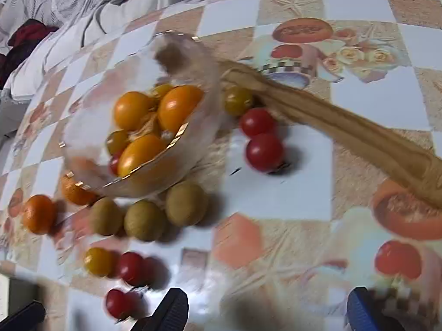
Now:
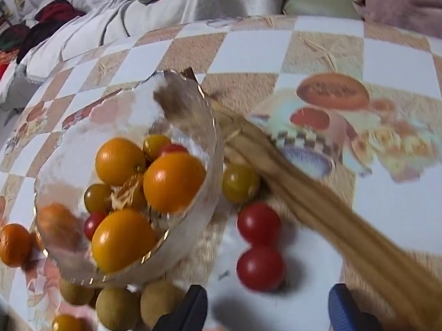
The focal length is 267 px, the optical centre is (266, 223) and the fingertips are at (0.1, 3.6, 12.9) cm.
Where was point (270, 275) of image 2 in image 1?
[273, 155]
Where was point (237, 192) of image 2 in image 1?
[236, 104]
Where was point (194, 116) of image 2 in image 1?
[193, 64]
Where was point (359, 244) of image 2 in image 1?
[344, 125]
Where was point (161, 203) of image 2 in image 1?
[174, 123]
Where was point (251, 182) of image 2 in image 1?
[246, 97]
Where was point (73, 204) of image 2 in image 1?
[95, 157]
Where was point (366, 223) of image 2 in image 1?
[346, 111]
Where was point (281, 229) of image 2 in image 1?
[277, 127]
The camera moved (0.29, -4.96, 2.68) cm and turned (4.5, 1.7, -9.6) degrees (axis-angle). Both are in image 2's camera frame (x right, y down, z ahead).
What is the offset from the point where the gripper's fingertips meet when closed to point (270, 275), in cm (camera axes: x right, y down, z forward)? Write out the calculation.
In image 1: (273, 155)
Lens distortion: small
Without the rotation = (273, 155) rotated by (-4.5, -1.7, 9.6) degrees = (274, 178)
Disparity in y = 178 - 275 = -97 px
Pixels from centre = 178 - 223 = -45 px
Depth = (focal length * move down - pixels from centre * move ahead) / disparity = (267 * (-4.96) - (-45) * 2.68) / (-97) = (-1324.32 - (-120.6)) / (-97) = -1203.72 / (-97) = 12.4 cm
Right of the camera = (x - centre x) * depth / focal length = (270 - 266) * 12.4 / 267 = 0.2 cm
Down from the camera = (y - centre y) * depth / focal length = (275 - 223) * 12.4 / 267 = 2.4 cm
Offset = (right, down, depth) - fingertips = (0.2, 2.4, 12.4) - (0.1, 3.6, 12.9) = (0.1, -1.2, -0.5) cm
Between the fingers? maybe
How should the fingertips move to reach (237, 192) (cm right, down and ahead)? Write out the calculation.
In image 1: (236, 104)
Lens distortion: too large to triangulate
Depth ≈ 13.9 cm
Right of the camera = (x - centre x) * depth / focal length = (237 - 266) * 13.9 / 267 = -1.5 cm
Down from the camera = (y - centre y) * depth / focal length = (192 - 223) * 13.9 / 267 = -1.6 cm
Offset = (right, down, depth) - fingertips = (-1.5, -1.6, 13.9) - (0.1, 3.6, 12.9) = (-1.6, -5.2, 1.0) cm
Between the fingers? no
